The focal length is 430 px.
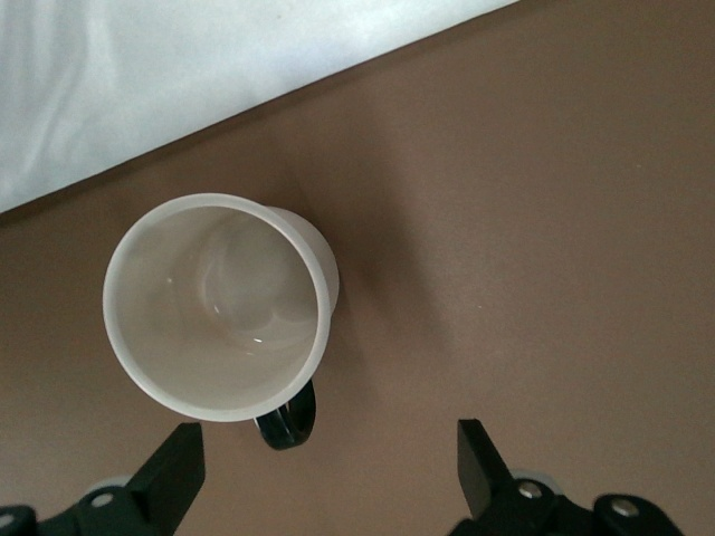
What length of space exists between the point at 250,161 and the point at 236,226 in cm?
4.0

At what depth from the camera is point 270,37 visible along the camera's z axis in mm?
245

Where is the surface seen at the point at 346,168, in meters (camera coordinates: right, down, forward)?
(-0.008, -0.060, 0.254)

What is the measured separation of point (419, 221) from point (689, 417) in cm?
20.4

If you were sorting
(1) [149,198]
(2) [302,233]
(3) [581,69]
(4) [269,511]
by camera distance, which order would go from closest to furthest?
(2) [302,233] < (3) [581,69] < (1) [149,198] < (4) [269,511]

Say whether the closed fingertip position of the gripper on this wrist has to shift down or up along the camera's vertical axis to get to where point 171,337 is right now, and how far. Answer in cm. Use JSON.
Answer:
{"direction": "up", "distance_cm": 2.6}

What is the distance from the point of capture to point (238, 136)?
0.26 meters

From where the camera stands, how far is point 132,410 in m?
0.28

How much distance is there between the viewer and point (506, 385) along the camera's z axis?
0.26 m

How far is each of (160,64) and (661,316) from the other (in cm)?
33.1

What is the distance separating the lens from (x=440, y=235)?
0.26 metres

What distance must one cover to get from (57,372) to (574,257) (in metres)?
0.33

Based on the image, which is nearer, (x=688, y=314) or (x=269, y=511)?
(x=688, y=314)

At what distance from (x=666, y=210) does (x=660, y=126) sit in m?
0.05

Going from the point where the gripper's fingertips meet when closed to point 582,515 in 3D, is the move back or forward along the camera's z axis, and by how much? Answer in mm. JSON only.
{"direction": "back", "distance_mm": 62}

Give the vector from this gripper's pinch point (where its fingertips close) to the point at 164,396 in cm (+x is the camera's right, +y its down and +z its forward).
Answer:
(-7.1, -0.7, 1.6)

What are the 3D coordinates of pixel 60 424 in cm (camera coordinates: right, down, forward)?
(-19.7, 10.2, 28.2)

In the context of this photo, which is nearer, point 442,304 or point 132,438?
point 442,304

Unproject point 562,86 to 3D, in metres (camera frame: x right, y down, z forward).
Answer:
(0.114, -0.104, 0.242)

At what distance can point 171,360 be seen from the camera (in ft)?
0.66

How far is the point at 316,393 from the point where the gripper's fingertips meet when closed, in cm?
11.0

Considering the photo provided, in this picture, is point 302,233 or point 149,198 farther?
point 149,198

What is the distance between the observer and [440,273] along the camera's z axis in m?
0.26

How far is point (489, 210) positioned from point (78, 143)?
0.815 ft

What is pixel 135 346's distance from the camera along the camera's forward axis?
188mm

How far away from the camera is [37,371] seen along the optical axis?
27.9cm

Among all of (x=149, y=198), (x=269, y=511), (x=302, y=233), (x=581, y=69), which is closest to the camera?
(x=302, y=233)
